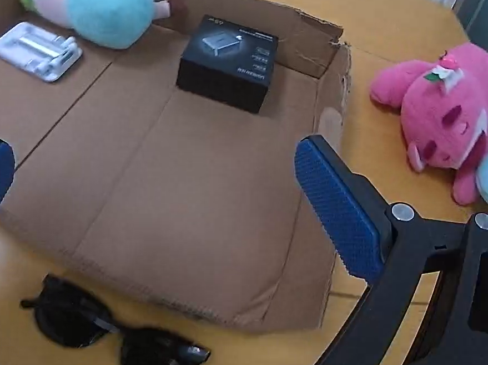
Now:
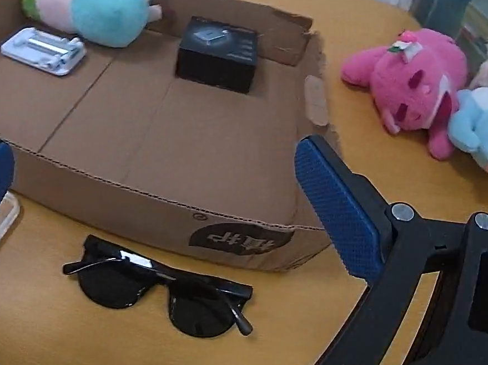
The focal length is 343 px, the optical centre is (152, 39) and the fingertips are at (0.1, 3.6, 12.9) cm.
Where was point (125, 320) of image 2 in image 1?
[75, 361]
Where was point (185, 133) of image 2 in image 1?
[177, 159]
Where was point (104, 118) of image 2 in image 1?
[89, 136]
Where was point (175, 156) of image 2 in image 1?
[161, 187]
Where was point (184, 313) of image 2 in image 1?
[137, 362]
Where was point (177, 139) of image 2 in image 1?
[166, 166]
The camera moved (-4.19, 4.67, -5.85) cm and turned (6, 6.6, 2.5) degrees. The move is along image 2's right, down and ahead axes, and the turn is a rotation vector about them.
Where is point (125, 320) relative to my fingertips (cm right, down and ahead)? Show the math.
Same point in image 1: (75, 361)
Lens distortion: too large to triangulate
Depth ≈ 18.7 cm
Right of the camera ≈ -2.0 cm
Down from the camera ≈ 20.6 cm
From the fingertips = (right, down, depth) - fingertips = (-2.0, 20.6, 18.7) - (0.1, 3.6, 12.9) = (-2.1, 17.0, 5.8) cm
Would the fingertips close on that exact spot? no
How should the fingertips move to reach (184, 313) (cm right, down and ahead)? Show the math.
Same point in image 1: (137, 362)
Lens distortion: too large to triangulate
Depth ≈ 19.1 cm
Right of the camera ≈ 2.3 cm
Down from the camera ≈ 20.2 cm
From the fingertips = (right, down, depth) - fingertips = (2.3, 20.2, 19.1) - (0.1, 3.6, 12.9) = (2.2, 16.6, 6.2) cm
Would the fingertips close on that exact spot? no
